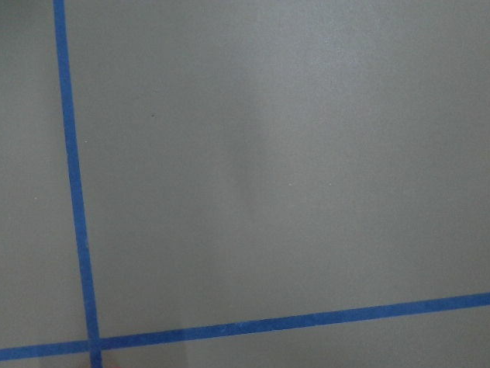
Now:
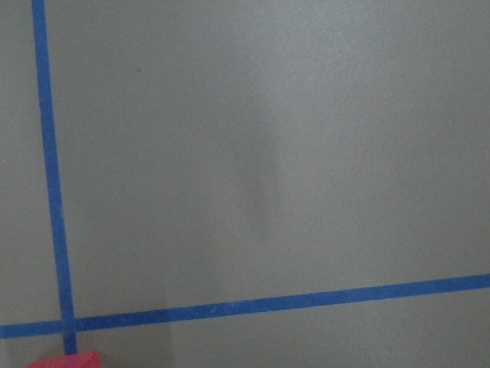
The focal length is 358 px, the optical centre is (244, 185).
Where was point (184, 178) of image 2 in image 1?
[194, 211]
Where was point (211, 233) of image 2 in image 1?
[220, 260]
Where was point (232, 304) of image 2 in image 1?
[241, 324]
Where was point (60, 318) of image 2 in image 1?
[86, 338]
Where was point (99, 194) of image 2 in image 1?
[119, 226]
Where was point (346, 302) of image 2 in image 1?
[344, 321]
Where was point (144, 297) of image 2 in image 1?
[161, 319]
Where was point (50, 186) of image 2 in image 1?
[76, 220]
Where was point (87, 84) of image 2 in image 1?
[107, 127]
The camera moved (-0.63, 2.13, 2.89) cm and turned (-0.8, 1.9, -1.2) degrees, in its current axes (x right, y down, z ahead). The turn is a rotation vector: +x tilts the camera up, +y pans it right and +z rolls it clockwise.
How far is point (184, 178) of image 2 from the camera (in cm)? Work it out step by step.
In image 1: (194, 211)
Lens distortion: small
Corrected for the turn = (194, 211) rotated by (0.8, -1.9, 1.2) degrees = (181, 205)
Shift in y = 205 - 178 = 27 px
Pixels from centre = 205 - 185 = 20 px
Depth = (focal length * move down - pixels from centre * move ahead) / shift = (358 * 2.13 - 20 * 2.89) / 27 = (762.54 - 57.8) / 27 = 704.74 / 27 = 26.1 cm
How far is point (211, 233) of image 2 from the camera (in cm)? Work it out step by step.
In image 1: (220, 260)
Lens distortion: small
Corrected for the turn = (220, 260) rotated by (0.8, -1.9, 1.2) degrees = (207, 254)
Shift in y = 254 - 233 = 21 px
Pixels from centre = 254 - 185 = 69 px
Depth = (focal length * move down - pixels from centre * move ahead) / shift = (358 * 2.13 - 69 * 2.89) / 21 = (762.54 - 199.41) / 21 = 563.13 / 21 = 26.8 cm
